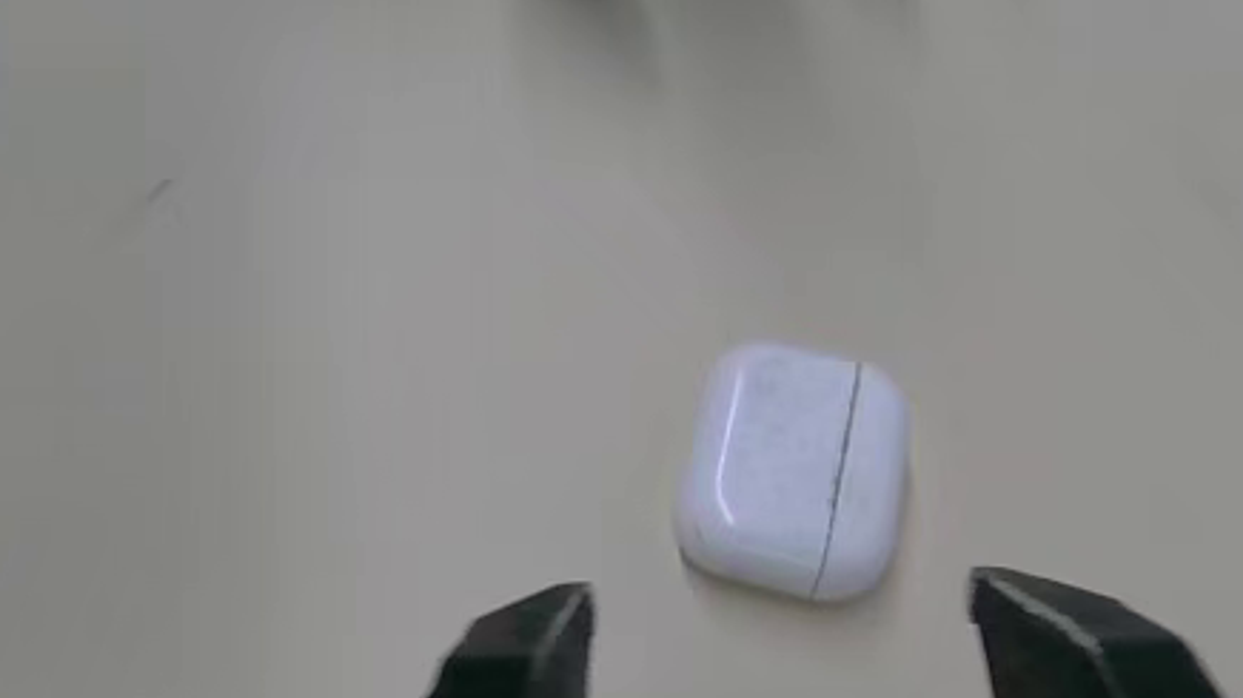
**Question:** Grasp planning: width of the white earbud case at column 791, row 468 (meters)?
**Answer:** Around 0.041m, I'd say.

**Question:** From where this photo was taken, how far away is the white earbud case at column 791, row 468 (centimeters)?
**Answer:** 20.8cm or so.

